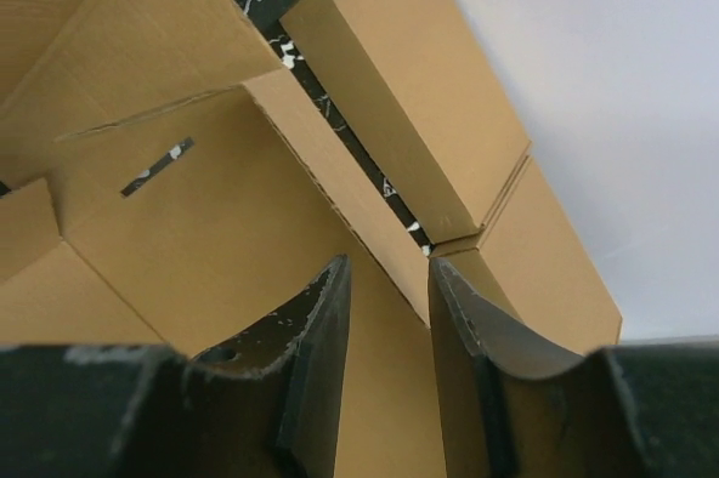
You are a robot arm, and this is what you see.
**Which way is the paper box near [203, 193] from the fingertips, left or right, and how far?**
left: 87 mm

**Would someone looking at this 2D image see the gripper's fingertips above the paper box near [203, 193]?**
no

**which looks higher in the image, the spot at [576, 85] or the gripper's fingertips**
the spot at [576, 85]

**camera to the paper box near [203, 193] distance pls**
222 mm

